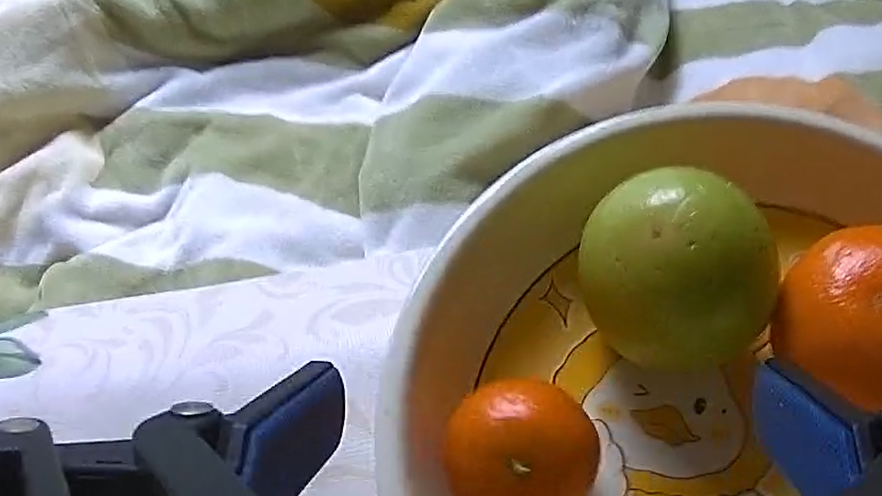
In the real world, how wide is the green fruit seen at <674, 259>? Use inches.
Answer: Around 1.9in across.
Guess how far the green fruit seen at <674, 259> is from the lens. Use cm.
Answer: Estimated at 18.2cm.
